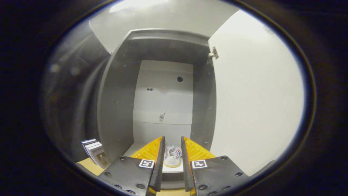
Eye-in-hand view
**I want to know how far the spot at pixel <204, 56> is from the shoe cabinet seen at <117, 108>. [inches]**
17.6 inches

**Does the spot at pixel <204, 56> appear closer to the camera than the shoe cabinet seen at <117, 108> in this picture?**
No

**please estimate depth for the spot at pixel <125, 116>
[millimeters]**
331 millimeters

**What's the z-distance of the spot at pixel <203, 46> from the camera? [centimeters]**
28.5 centimeters

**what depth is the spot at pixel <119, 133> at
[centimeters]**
26.3 centimeters

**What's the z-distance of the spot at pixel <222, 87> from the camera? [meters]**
0.233 meters

